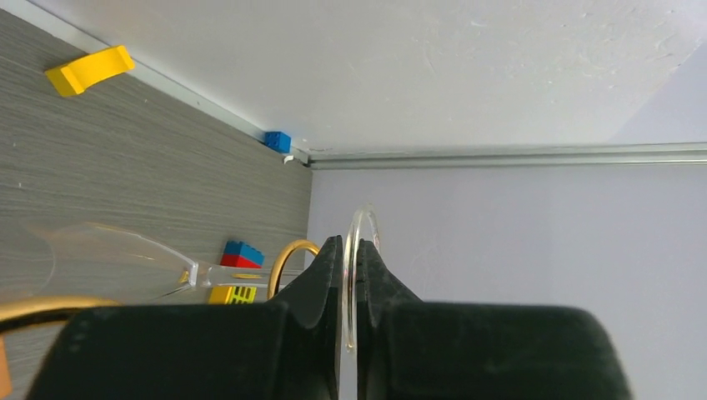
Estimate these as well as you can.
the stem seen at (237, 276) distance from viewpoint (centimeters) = 53.6
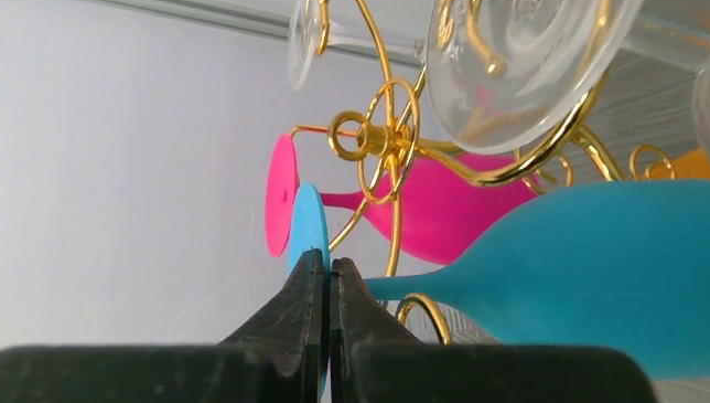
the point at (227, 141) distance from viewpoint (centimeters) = 72.4
